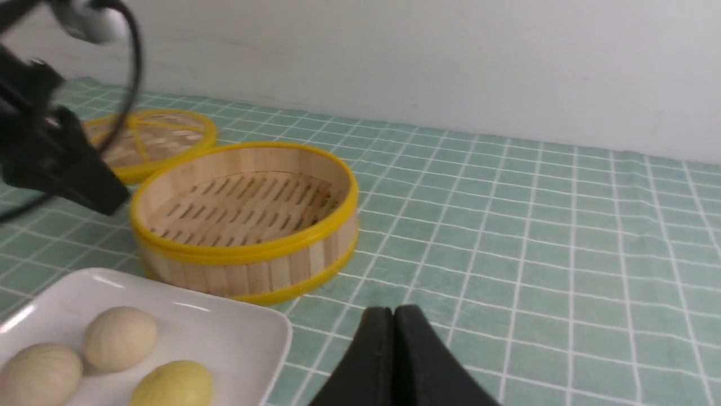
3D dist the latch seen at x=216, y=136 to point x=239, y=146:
Not found
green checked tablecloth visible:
YES
